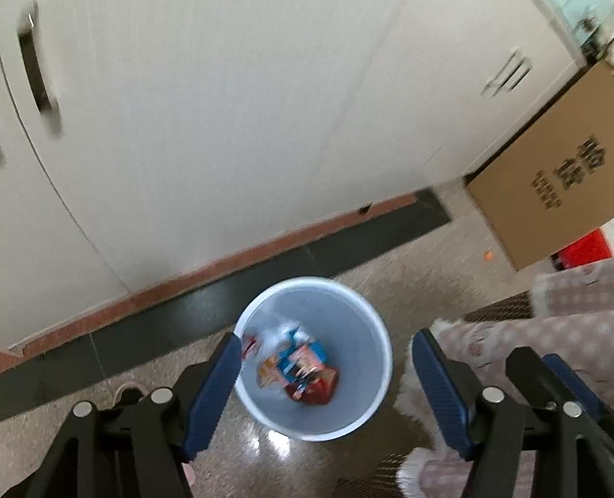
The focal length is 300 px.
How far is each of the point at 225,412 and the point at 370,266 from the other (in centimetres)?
53.8

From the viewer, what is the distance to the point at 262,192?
479mm

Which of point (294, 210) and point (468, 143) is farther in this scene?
point (468, 143)

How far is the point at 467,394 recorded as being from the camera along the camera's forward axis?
7.0 cm

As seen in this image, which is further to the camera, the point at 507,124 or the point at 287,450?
the point at 507,124

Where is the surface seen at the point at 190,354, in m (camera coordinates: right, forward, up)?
(-0.263, 0.593, -0.232)

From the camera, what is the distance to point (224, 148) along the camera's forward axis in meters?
0.338

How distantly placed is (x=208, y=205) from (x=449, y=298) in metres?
0.763

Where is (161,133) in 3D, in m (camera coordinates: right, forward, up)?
(-0.149, 0.259, 0.118)

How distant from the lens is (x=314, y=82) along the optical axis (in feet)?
0.995

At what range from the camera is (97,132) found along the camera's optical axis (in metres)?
0.208

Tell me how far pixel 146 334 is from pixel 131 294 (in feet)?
0.317

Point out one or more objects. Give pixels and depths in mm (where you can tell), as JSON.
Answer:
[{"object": "pink checked cloth", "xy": [611, 332]}, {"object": "snack wrappers", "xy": [300, 368], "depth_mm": 567}, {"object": "cream cabinets", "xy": [227, 106], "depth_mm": 277}, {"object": "dark tile strip", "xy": [372, 241], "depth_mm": 856}, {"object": "cardboard box", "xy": [564, 179], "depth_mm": 725}, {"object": "white bin", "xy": [372, 400], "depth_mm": 404}]

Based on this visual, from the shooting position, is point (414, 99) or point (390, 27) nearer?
point (390, 27)

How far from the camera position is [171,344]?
23.15 inches

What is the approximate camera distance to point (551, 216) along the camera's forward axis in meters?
0.812

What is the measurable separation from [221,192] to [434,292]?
2.298 ft

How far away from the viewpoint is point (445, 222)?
990mm
